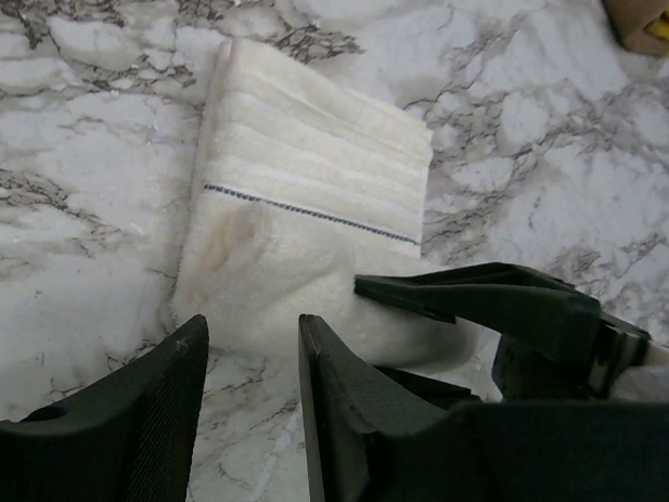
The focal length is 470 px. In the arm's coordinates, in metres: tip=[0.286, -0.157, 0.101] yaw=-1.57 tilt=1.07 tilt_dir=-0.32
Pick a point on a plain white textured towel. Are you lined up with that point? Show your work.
Plain white textured towel: at (310, 163)
Going straight down, the gripper lands at: (165, 321)
Gap right in the picture ≈ 0.067 m
Gap up in the picture ≈ 0.082 m
Picture right, in the arm's axes = (cos(yaw), sin(yaw)) = (cos(-1.57), sin(-1.57)) = (0.001, -1.000)
Picture up, in the arm's axes = (-sin(yaw), cos(yaw)) = (1.000, 0.001)
Move = gap right * picture right + gap up * picture up = 0.067 * (0.001, -1.000) + 0.082 * (1.000, 0.001) = (0.082, -0.067) m
Goal = tip + move = (0.286, -0.157) + (0.082, -0.067) = (0.368, -0.224) m
Length of the move = sqrt(0.082^2 + (-0.067)^2) = 0.106 m
Lined up (within 0.02 m)? 0.106 >= 0.02, so no
